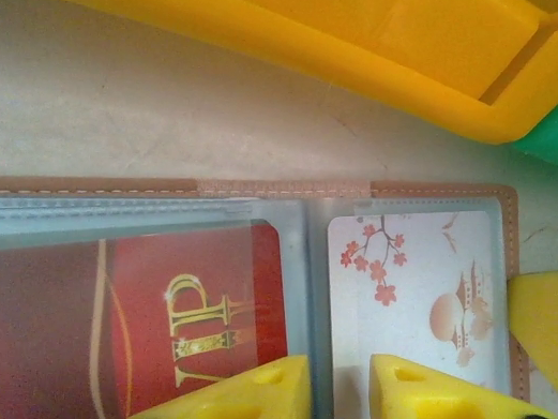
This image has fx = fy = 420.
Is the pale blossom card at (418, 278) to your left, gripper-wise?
No.

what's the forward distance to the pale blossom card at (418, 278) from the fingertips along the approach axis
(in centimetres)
Approximately 2.5 centimetres.

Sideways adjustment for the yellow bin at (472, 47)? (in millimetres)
25 millimetres to the right.

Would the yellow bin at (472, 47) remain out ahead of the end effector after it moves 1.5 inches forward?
No.

